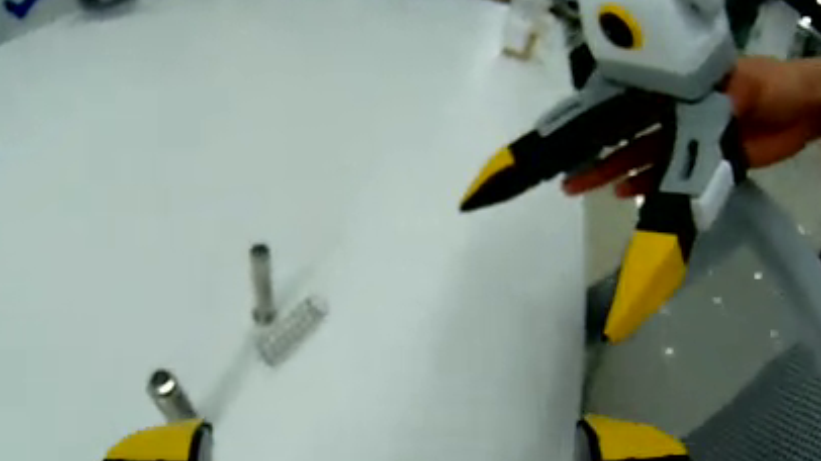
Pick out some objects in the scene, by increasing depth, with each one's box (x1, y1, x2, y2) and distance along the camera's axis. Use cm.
1. silver metal cylinder: [148, 370, 196, 423], 15.6 cm
2. silver metal cylinder: [251, 243, 277, 326], 22.9 cm

